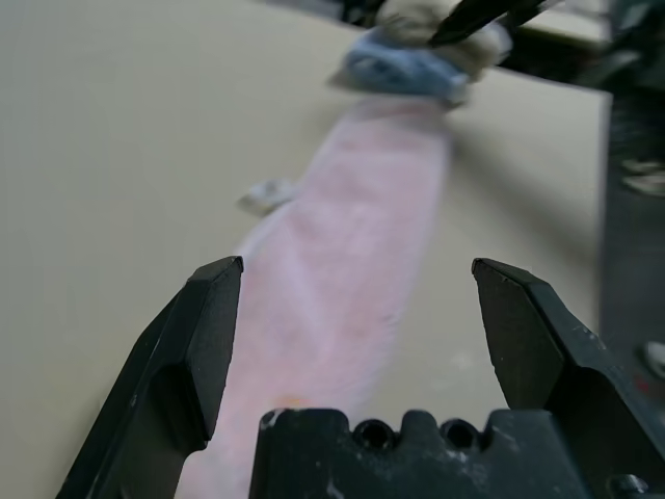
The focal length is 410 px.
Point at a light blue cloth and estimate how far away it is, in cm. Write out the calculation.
Pixel: (389, 68)
Edges: (352, 49), (463, 98)
Apparent span = √((463 − 352)² + (98 − 49)²) = 121 px
Real span ≈ 15.0 cm
Depth = focal length × real span ÷ apparent span = 410 × 15.0 ÷ 121 = 50.8 cm
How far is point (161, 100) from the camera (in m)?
0.433
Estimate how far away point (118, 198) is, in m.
0.312
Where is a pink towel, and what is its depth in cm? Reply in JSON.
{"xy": [334, 259], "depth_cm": 27.1}
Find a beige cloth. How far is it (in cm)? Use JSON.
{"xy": [409, 21], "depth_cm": 49.4}
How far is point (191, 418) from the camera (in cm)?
8.7
